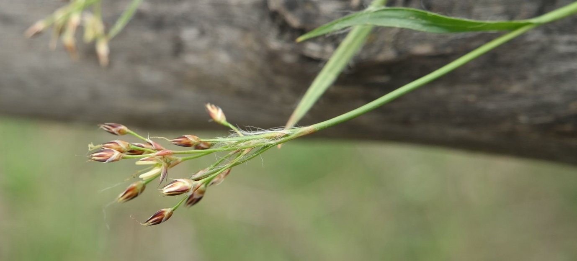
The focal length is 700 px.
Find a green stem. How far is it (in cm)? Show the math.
Pixel: (423, 79)
Opposite edges: (316, 129), (536, 24)
Size in the image = √((536 − 316)² + (129 − 24)²) = 244 px
True size ≈ 2.8 cm
Distance = focal length × true size ÷ size in the image = 700 × 2.8 ÷ 244 = 8.0 cm
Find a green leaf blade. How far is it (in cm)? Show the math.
Pixel: (412, 23)
Opposite edges: (300, 37), (532, 23)
Size in the image = √((532 − 300)² + (37 − 23)²) = 232 px
True size ≈ 3.0 cm
Distance = focal length × true size ÷ size in the image = 700 × 3.0 ÷ 232 = 9.1 cm
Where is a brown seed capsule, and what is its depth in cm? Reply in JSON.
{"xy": [179, 186], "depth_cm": 7.5}
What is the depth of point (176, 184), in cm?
7.5
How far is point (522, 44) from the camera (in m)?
0.12
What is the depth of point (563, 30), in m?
0.12
